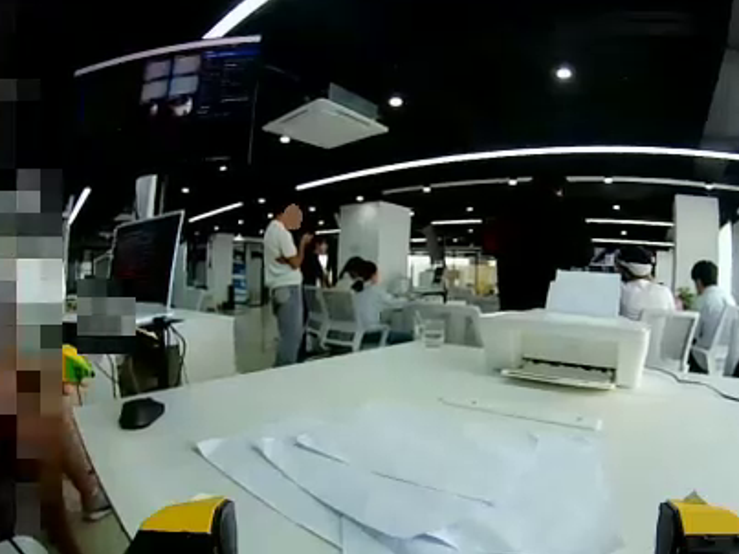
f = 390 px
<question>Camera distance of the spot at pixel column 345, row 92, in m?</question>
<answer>3.203</answer>
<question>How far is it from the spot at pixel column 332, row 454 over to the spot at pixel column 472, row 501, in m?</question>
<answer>0.194</answer>
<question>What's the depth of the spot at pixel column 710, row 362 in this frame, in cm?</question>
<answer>174.2</answer>
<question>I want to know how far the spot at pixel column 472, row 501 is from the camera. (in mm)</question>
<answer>324</answer>
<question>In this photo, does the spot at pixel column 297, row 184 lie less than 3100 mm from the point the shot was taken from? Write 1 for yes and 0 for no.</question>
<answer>0</answer>
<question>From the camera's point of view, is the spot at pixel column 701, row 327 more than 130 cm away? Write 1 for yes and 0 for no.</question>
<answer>1</answer>
